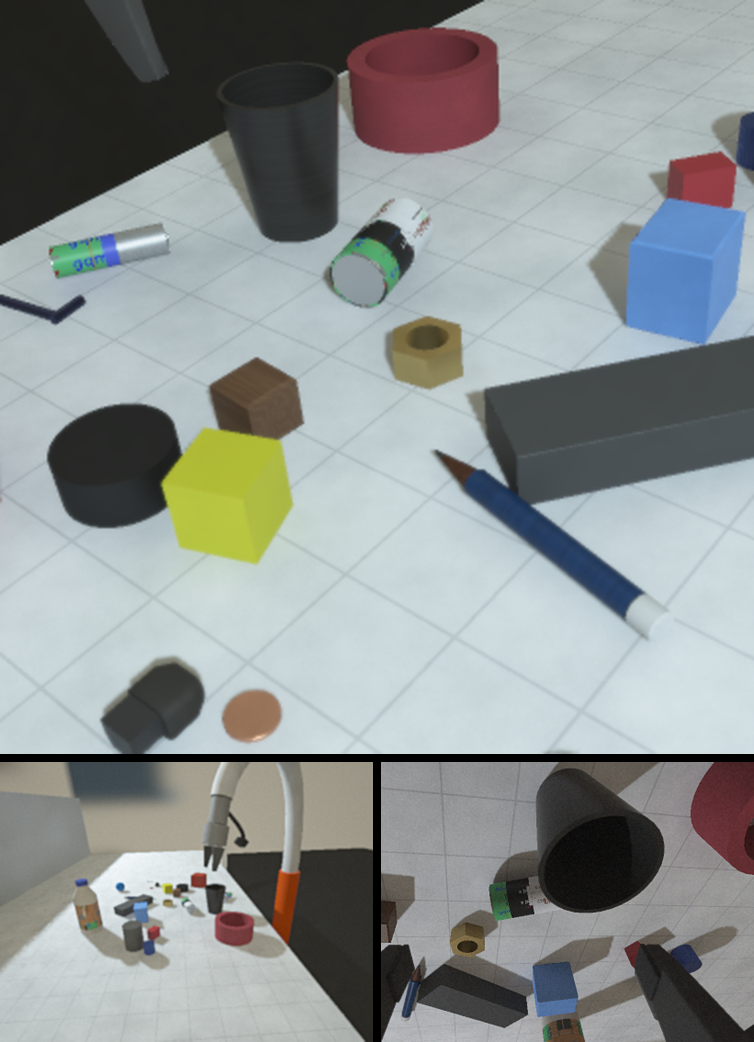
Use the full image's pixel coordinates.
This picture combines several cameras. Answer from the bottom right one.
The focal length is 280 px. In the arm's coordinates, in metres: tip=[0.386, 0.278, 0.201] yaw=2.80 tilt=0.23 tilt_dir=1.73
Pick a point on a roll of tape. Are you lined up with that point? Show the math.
Roll of tape: pixel (753, 784)
Going straight down, the gripper lands at: (507, 809)
Error right in the picture ≈ 0.154 m
Error up in the picture ≈ 0.032 m
Picture right, in the arm's axes = (cos(yaw), sin(yaw)) = (cos(2.80), sin(2.80)) = (-0.942, 0.335)
Picture up, in the arm's axes = (-sin(yaw), cos(yaw)) = (-0.335, -0.942)
Move = error right · picture right + error up · picture up = 0.154 · (-0.942, 0.335) + 0.032 · (-0.335, -0.942) = (-0.156, 0.021) m
Goal = tip + move = (0.386, 0.278) + (-0.156, 0.021) = (0.230, 0.299) m
Length of the move = √((-0.156)² + 0.021²) = 0.157 m
Lined up (within 0.02 m)? 0.157 ≥ 0.02, so no
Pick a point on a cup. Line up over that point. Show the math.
Cup: pixel (593, 848)
Going straight down, the gripper lands at: (507, 809)
Error right in the picture ≈ 0.059 m
Error up in the picture ≈ -0.014 m
Picture right, in the arm's axes = (cos(yaw), sin(yaw)) = (cos(2.80), sin(2.80)) = (-0.942, 0.335)
Picture up, in the arm's axes = (-sin(yaw), cos(yaw)) = (-0.335, -0.942)
Move = error right · picture right + error up · picture up = 0.059 · (-0.942, 0.335) + (-0.014) · (-0.335, -0.942) = (-0.051, 0.033) m
Goal = tip + move = (0.386, 0.278) + (-0.051, 0.033) = (0.335, 0.311) m
Length of the move = √((-0.051)² + 0.033²) = 0.061 m
Lined up before moving (within 0.02 m)? 0.061 ≥ 0.02, so no
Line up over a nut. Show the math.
Nut: pixel (467, 933)
Going straight down, the gripper lands at: (507, 809)
Error right in the picture ≈ -0.044 m
Error up in the picture ≈ -0.122 m
Picture right, in the arm's axes = (cos(yaw), sin(yaw)) = (cos(2.80), sin(2.80)) = (-0.942, 0.335)
Picture up, in the arm's axes = (-sin(yaw), cos(yaw)) = (-0.335, -0.942)
Move = error right · picture right + error up · picture up = -0.044 · (-0.942, 0.335) + (-0.122) · (-0.335, -0.942) = (0.082, 0.100) m
Goal = tip + move = (0.386, 0.278) + (0.082, 0.100) = (0.468, 0.378) m
Length of the move = √(0.082² + 0.100²) = 0.129 m
Lined up before moving (within 0.02 m)? 0.129 ≥ 0.02, so no
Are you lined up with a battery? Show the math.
Battery: pixel (519, 899)
Going straight down, the gripper lands at: (507, 809)
Error right in the picture ≈ 0.005 m
Error up in the picture ≈ -0.066 m
Picture right, in the arm's axes = (cos(yaw), sin(yaw)) = (cos(2.80), sin(2.80)) = (-0.942, 0.335)
Picture up, in the arm's axes = (-sin(yaw), cos(yaw)) = (-0.335, -0.942)
Move = error right · picture right + error up · picture up = 0.005 · (-0.942, 0.335) + (-0.066) · (-0.335, -0.942) = (0.017, 0.064) m
Goal = tip + move = (0.386, 0.278) + (0.017, 0.064) = (0.403, 0.342) m
Length of the move = √(0.017² + 0.064²) = 0.066 m
Lined up (within 0.02 m)? 0.066 ≥ 0.02, so no
